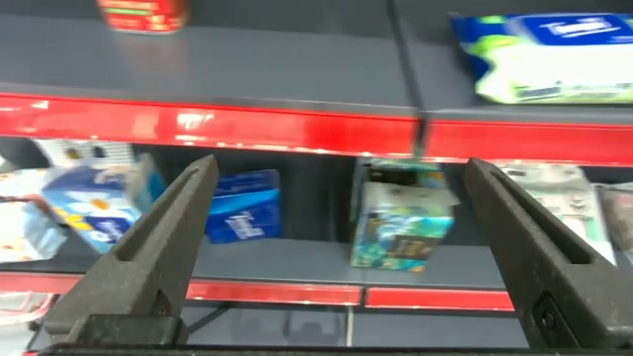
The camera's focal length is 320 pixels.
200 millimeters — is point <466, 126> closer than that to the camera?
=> no
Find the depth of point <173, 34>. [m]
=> 0.379 meters
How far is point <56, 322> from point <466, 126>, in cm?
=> 31.3 centimeters
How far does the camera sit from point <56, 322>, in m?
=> 0.063 meters
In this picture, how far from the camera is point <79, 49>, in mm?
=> 352 millimeters
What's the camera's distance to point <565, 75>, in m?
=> 0.293 meters
